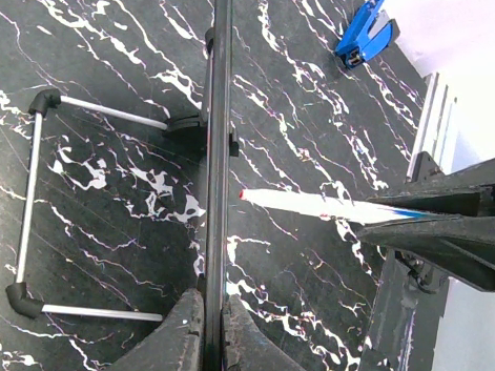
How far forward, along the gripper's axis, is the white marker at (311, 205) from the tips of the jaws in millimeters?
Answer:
71 mm
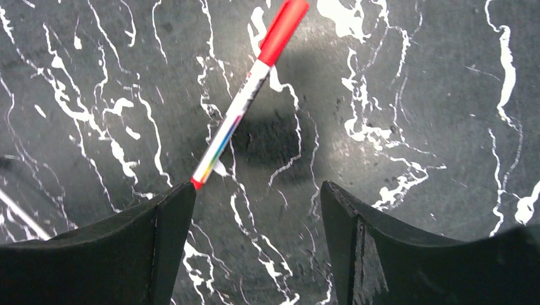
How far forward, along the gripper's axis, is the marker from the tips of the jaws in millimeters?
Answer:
70 mm
